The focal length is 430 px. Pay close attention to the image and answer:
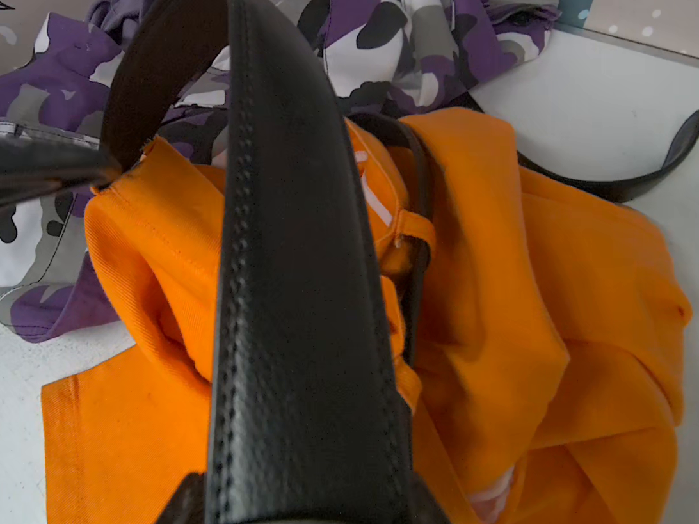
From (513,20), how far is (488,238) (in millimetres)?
307

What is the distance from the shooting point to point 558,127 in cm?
39.3

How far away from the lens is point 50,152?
0.09 metres

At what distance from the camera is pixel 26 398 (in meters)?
0.32

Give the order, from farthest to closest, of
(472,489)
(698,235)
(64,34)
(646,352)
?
(64,34) → (698,235) → (646,352) → (472,489)

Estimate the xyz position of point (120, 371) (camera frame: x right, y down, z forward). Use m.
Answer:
(-0.178, 0.079, 0.318)

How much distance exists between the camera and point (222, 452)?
0.232 ft

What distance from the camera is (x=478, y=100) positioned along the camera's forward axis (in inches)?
16.41

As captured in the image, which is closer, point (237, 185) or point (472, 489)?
point (237, 185)

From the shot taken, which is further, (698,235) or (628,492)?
(698,235)

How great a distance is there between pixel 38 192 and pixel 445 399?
17.0 cm

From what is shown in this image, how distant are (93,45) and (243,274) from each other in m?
0.43

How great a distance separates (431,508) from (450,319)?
126 millimetres

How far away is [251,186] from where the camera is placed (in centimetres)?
8.1

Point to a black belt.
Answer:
[290,268]

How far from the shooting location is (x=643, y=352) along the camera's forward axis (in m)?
0.22

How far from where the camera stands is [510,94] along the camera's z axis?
418 millimetres

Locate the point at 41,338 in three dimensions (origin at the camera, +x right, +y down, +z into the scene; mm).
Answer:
(-213, 49, 276)
